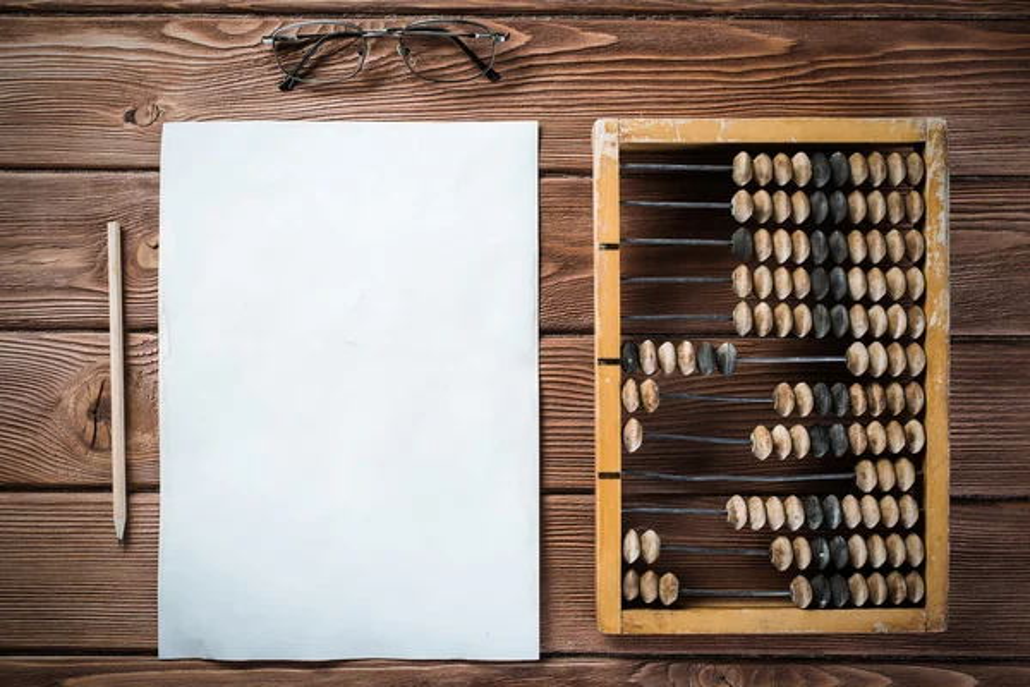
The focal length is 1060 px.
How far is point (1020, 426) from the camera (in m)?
0.601
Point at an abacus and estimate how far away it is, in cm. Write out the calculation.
Location: (769, 376)
Endpoints: (775, 119), (775, 629)
Size in the image = 629 - 119 = 510 px
True size ~ 27.3 cm
Depth = focal length * true size / size in the image = 1060 * 27.3 / 510 = 56.7 cm
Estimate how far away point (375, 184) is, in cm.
59.6
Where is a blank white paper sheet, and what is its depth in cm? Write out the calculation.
Location: (349, 390)
Endpoints: (349, 122), (349, 653)
Size in the image = 653 - 122 = 531 px
True size ~ 30.0 cm
Depth = focal length * true size / size in the image = 1060 * 30.0 / 531 = 59.9 cm
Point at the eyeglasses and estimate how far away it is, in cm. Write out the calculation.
Location: (412, 47)
Endpoints: (261, 42), (507, 38)
Size in the image = sqrt((507 - 261)**2 + (42 - 38)**2) = 246 px
True size ~ 14.0 cm
Depth = focal length * true size / size in the image = 1060 * 14.0 / 246 = 60.3 cm
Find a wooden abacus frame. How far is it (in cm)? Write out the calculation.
Location: (610, 366)
Endpoints: (759, 119), (769, 629)
Size in the image = sqrt((769 - 759)**2 + (629 - 119)**2) = 510 px
True size ~ 26.7 cm
Depth = focal length * true size / size in the image = 1060 * 26.7 / 510 = 55.5 cm
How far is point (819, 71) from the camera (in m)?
0.602
